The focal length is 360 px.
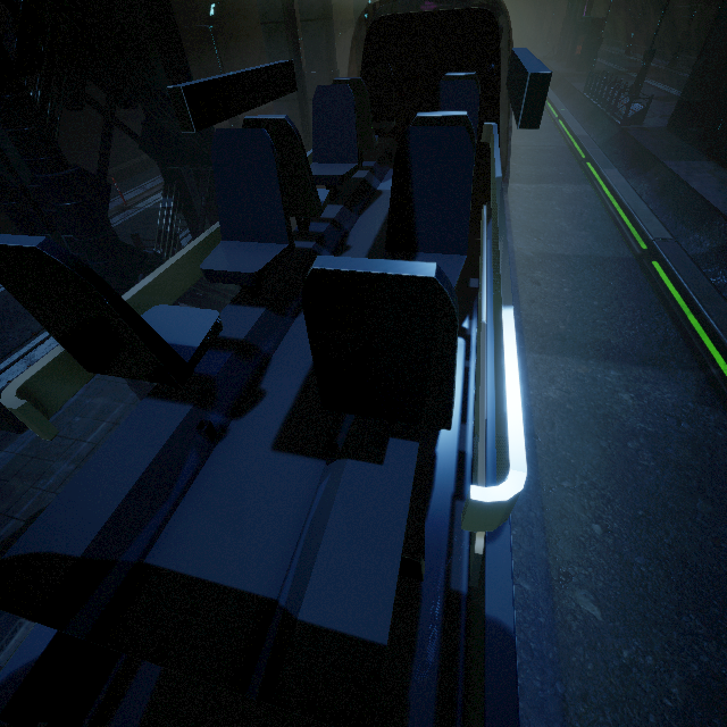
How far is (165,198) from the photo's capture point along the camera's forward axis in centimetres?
621

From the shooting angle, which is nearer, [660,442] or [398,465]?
[398,465]

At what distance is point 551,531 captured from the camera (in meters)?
5.48

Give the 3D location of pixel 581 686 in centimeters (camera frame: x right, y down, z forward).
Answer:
(252, 374, 421)

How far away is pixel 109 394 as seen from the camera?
6551 mm

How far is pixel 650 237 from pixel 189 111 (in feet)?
41.5

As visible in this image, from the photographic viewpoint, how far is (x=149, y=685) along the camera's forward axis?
2.54m

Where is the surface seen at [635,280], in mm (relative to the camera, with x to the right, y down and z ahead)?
(7712, -2367, 10305)

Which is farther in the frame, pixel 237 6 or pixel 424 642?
pixel 237 6

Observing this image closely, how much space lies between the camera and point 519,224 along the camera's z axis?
43.9ft

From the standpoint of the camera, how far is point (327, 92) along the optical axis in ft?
12.0

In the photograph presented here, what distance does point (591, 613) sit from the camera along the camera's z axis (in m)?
4.71

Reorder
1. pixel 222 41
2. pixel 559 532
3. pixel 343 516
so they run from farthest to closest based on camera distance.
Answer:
pixel 222 41, pixel 559 532, pixel 343 516

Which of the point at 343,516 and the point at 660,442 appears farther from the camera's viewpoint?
the point at 660,442

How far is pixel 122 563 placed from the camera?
1.46 metres

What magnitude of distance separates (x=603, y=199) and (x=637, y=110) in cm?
907

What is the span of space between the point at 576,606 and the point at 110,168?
24061 mm

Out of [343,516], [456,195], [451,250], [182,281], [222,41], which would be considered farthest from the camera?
[222,41]

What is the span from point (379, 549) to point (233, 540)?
0.66 m

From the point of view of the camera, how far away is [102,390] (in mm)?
6645

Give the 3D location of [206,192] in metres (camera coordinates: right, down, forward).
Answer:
(-2.55, -2.77, 5.89)

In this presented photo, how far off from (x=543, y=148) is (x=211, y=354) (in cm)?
2459

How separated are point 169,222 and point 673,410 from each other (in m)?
9.82
